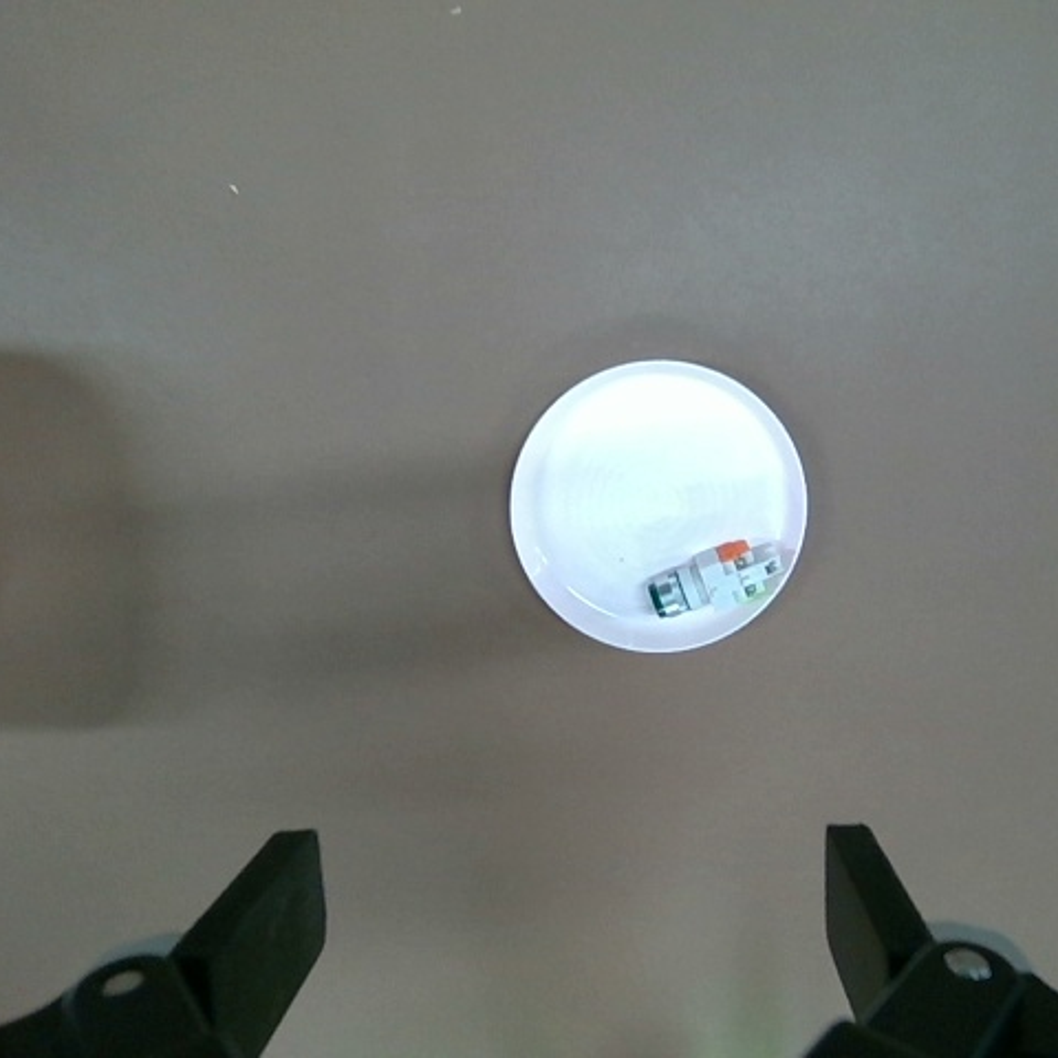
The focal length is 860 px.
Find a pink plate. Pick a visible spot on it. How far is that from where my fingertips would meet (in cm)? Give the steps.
Where the fingertips would meet: pixel (575, 843), depth ≈ 16.4 cm
Pink plate: pixel (627, 497), depth ≈ 53.8 cm
Ahead = object depth - fingertip depth = 53.8 - 16.4 = 37.4 cm
Right of the fingertips ≈ 0.8 cm
Down from the fingertips ≈ -8.2 cm
Straight-line distance = √(ahead² + right² + down²) = √(37.4² + 0.8² + (-8.2)²) = 38.3 cm
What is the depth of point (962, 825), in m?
0.595
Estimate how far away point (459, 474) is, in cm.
54.1
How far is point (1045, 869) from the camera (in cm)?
60.3
